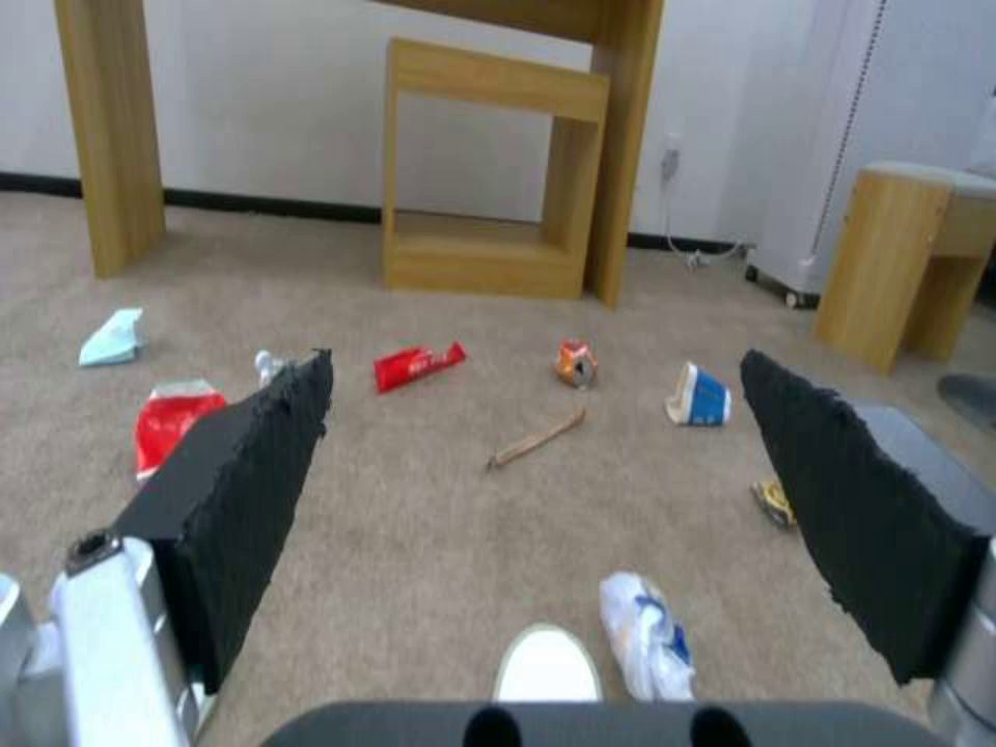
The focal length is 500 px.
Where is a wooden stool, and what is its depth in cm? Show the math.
Pixel: (904, 259)
Edge pixels: (837, 246), (978, 288)
Apparent span = sqrt((978 - 837)^2 + (288 - 246)^2) = 147 px
Real span ≈ 41.6 cm
Depth = focal length * real span / apparent span = 500 * 41.6 / 147 = 141.5 cm
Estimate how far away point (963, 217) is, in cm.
130.6
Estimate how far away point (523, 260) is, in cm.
143.1
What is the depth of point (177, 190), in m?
1.702
